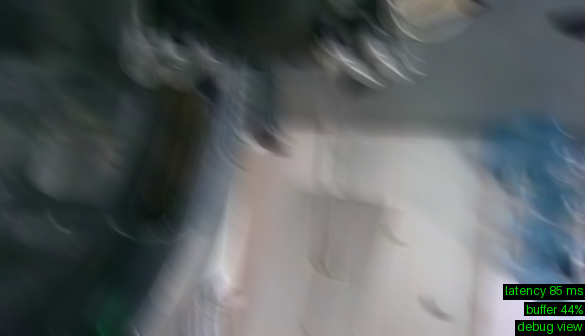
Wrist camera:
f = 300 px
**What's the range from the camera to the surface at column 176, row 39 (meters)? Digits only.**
0.132

